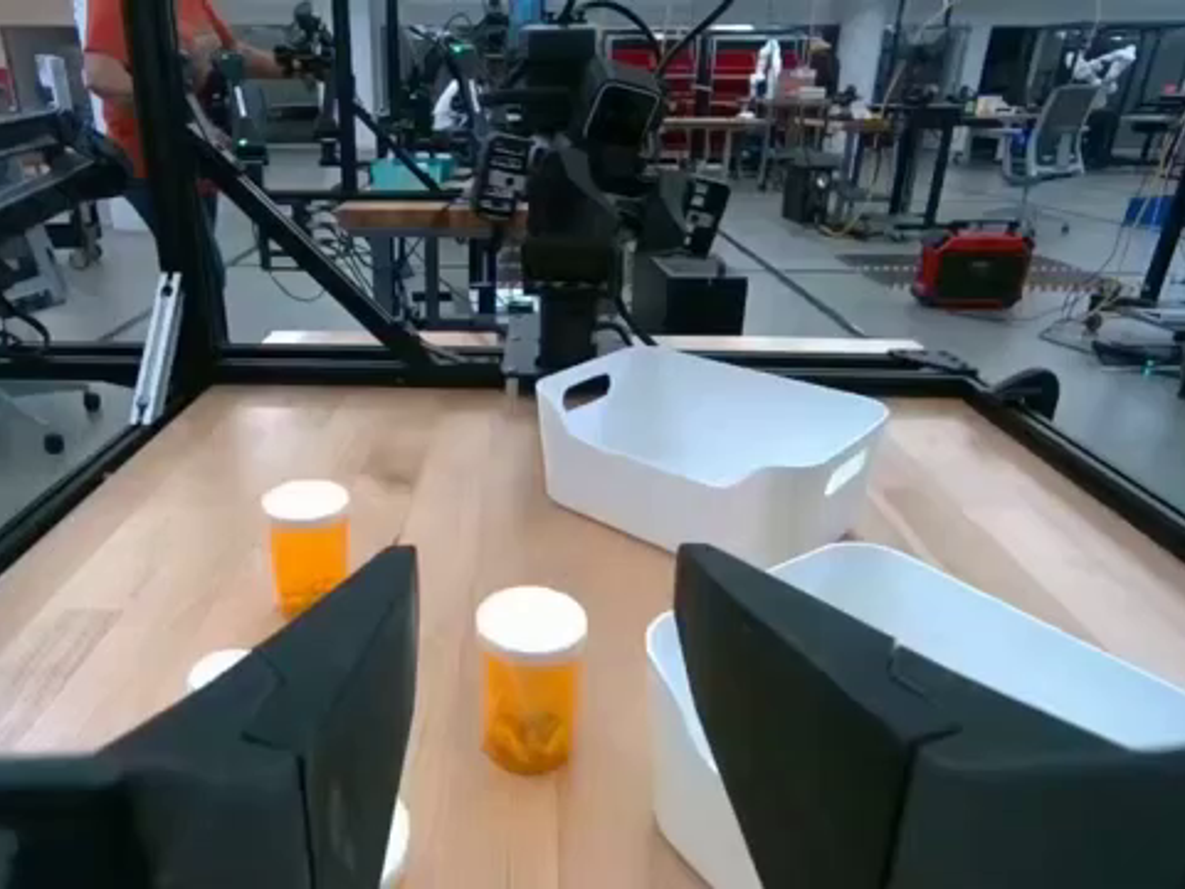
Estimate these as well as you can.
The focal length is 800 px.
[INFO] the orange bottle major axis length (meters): 0.078
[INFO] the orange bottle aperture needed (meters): 0.041
